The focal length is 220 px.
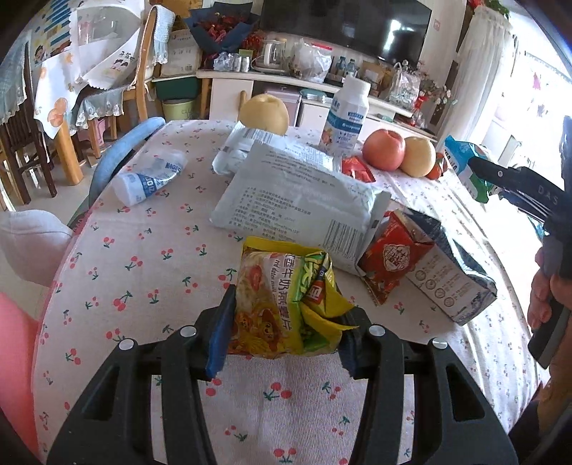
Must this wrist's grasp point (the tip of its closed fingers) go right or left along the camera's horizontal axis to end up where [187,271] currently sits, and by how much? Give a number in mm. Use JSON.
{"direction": "left", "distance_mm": 73}

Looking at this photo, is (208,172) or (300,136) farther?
(300,136)

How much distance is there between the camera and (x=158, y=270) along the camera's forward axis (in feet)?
0.50

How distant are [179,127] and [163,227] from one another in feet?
0.84

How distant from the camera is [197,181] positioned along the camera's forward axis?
23.3 centimetres

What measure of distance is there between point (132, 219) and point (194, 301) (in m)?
0.11

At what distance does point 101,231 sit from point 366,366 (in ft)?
0.77

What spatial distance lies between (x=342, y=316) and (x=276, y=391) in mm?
73

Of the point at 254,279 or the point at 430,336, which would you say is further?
the point at 430,336

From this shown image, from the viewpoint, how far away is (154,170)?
0.20 metres

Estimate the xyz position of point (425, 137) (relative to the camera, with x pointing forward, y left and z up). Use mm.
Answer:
(1356, -1143, 769)

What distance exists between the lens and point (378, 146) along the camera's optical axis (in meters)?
0.31

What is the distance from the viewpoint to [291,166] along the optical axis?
0.630ft

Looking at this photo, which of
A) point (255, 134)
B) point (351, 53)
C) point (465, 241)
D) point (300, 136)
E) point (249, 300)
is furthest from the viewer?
point (351, 53)

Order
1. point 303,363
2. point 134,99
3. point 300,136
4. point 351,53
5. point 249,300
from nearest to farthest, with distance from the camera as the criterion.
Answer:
1. point 249,300
2. point 303,363
3. point 300,136
4. point 134,99
5. point 351,53

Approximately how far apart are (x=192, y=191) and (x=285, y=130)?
17.6 centimetres

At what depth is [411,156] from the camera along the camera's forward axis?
0.33 metres

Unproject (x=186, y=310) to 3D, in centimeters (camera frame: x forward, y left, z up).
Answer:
(13.6, 6.7, -5.3)

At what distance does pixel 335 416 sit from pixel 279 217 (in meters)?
0.16

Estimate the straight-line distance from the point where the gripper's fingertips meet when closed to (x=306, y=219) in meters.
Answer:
0.07

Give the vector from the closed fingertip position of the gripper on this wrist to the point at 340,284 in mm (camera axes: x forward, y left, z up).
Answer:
(43, -48, -7)

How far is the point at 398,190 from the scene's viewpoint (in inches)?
12.05

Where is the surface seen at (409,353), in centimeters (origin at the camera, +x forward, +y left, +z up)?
(6.4, -4.8, -4.5)

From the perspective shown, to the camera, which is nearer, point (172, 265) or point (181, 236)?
point (172, 265)

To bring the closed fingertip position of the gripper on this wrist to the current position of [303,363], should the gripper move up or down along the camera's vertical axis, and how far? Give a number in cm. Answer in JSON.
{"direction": "down", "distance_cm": 5.0}

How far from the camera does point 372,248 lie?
0.552 feet

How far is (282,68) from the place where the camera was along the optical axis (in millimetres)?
1039
